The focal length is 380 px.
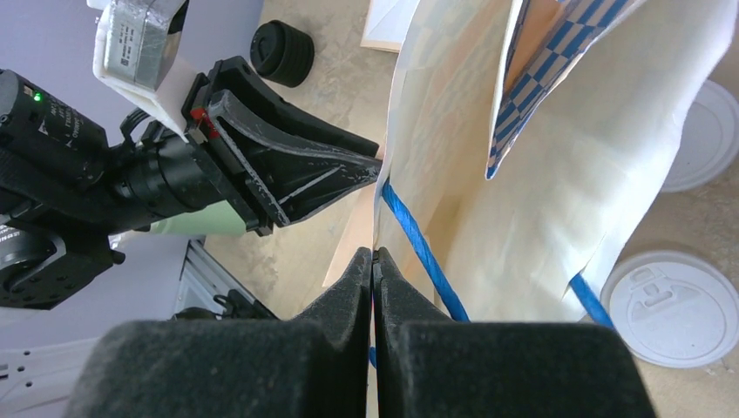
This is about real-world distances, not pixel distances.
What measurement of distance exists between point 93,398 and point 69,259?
27.7 centimetres

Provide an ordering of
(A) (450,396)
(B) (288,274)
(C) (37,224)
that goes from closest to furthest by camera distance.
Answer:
(A) (450,396) < (C) (37,224) < (B) (288,274)

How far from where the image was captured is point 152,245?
0.76m

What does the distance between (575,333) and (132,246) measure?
0.85 metres

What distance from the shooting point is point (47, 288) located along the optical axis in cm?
25.6

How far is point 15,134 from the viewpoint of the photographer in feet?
0.60

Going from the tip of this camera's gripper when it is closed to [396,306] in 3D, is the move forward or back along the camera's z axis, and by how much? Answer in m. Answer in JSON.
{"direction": "back", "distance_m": 0.063}

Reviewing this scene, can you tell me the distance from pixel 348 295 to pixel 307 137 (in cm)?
18.8

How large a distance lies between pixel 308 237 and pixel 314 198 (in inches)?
12.56

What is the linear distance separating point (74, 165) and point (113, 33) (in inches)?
3.49

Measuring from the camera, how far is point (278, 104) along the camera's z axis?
0.827ft

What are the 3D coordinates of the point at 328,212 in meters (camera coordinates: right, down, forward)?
(-0.071, -0.004, 0.555)

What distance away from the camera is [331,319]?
7.8 centimetres

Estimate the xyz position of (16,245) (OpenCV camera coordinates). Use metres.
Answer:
(-0.222, 0.018, 0.230)

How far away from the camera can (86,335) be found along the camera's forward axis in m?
0.73

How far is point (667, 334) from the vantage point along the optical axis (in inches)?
11.19

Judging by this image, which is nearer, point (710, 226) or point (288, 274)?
point (710, 226)

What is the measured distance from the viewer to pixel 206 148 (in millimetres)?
216

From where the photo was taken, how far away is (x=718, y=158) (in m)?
0.27

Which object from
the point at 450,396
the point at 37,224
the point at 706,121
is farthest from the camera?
the point at 706,121

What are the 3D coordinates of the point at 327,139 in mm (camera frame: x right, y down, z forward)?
(-35, -53, 266)

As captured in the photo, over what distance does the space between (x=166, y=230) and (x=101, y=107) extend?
23.8 cm

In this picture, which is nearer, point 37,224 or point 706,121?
point 37,224

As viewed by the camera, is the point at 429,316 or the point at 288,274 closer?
the point at 429,316

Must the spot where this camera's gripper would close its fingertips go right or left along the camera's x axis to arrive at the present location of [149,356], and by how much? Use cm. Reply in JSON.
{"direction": "left", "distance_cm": 1.8}

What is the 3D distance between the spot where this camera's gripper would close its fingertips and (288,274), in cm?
48.6

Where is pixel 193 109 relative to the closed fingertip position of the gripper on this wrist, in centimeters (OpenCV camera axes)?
(-9.8, -7.3, 5.6)
